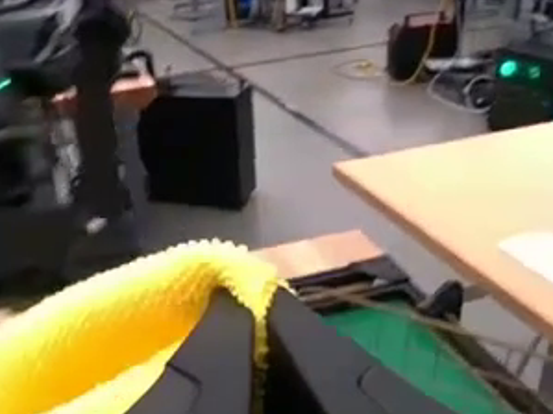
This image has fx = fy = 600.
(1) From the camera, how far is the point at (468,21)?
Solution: About 471.9 cm.
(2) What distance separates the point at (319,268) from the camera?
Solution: About 89.0 cm.
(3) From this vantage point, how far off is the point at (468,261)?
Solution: About 88.0 cm.
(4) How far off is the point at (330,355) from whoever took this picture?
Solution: About 7.8 cm.
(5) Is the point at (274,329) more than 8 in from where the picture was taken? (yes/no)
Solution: No.
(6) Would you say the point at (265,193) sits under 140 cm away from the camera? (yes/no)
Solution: No.
